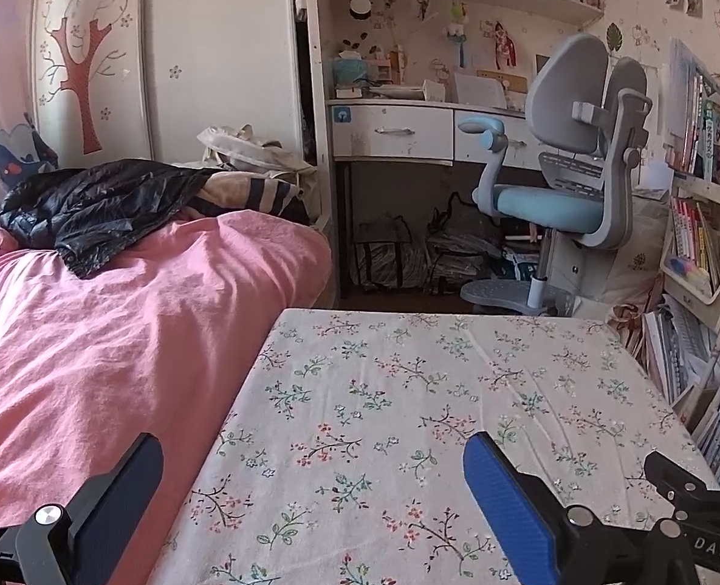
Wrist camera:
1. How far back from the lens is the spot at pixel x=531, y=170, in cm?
It's roughly 120.2 centimetres from the lens.
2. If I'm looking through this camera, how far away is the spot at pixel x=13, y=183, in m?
Its depth is about 0.805 metres.
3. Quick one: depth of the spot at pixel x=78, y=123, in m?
Depth: 1.097 metres.
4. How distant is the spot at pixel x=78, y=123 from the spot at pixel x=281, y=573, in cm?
Looks like 167.5 centimetres.
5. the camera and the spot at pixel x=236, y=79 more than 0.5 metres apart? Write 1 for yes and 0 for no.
1
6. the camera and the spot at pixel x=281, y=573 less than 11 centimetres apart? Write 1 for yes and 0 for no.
0
